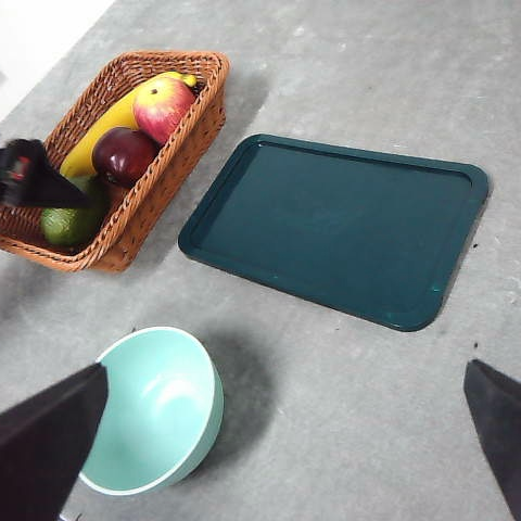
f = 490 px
**Question:** Moving the red apple-like fruit located at (124, 152) toward the dark tray located at (358, 232): is that a move to the left or to the right in this view?
**Answer:** Right

**Question:** Would the gripper's fingertips pass the dark tray located at (358, 232) on a forward move of 10 centimeters? Yes or no?
**Answer:** No

**Question:** Answer up or down. In the frame, which way is the red apple-like fruit located at (124, 152) from the dark tray located at (358, 232)?
**Answer:** Up

**Question:** Would advancing the gripper 30 centimeters along its pointing direction leave the fingertips short of the point level with the red apple-like fruit located at (124, 152)? Yes or no?
**Answer:** Yes

